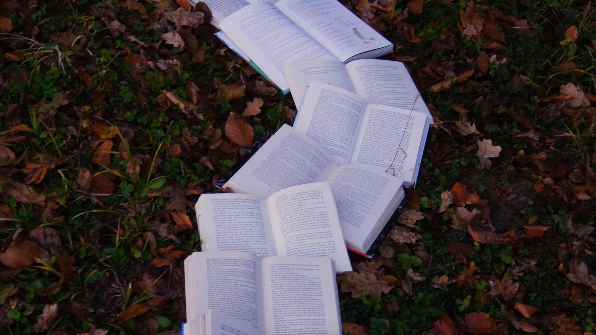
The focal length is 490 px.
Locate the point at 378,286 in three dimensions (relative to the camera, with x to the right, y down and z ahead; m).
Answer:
(0.38, 0.57, 2.35)

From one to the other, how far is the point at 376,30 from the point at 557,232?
5.86 ft

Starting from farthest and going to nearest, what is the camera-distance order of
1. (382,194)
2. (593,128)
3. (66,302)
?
(593,128), (382,194), (66,302)

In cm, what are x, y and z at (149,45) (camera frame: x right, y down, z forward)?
(-93, -77, 306)

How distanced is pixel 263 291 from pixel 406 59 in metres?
1.95

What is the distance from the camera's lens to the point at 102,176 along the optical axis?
8.07 feet

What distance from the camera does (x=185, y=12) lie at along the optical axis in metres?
3.17

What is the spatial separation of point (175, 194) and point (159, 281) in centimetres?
46

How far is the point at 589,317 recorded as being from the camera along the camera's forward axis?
7.77 ft

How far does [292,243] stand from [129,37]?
1.70 m

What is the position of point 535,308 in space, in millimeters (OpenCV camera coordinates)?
(1152, 686, 2377)

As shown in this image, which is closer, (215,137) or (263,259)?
(263,259)

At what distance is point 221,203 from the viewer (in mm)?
2385

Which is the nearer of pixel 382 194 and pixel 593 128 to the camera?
pixel 382 194

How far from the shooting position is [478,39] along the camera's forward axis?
11.2 ft

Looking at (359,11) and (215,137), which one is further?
(359,11)

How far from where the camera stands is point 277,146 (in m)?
2.67

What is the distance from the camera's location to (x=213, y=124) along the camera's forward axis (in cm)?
283

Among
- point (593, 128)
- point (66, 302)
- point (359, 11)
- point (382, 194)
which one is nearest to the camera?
point (66, 302)

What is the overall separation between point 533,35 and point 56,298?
3417mm

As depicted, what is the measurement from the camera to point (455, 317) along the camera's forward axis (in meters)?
2.36

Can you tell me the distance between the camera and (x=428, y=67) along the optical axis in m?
3.29

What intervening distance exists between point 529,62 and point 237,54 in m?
1.99
